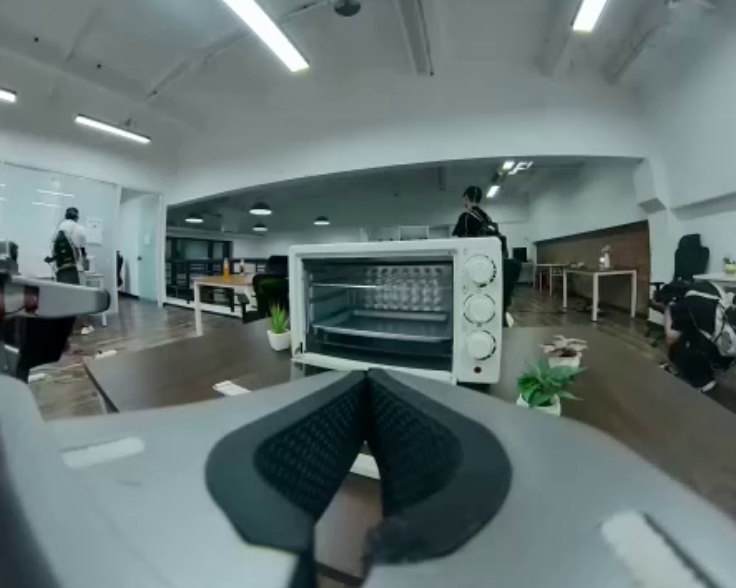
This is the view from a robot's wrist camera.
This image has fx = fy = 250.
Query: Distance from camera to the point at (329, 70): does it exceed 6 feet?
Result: yes
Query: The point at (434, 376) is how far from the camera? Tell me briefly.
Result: Approximately 1.5 feet.
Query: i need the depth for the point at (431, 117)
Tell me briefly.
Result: About 8.1 feet from the camera.
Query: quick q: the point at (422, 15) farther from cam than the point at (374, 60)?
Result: no
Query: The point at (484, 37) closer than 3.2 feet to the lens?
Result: no
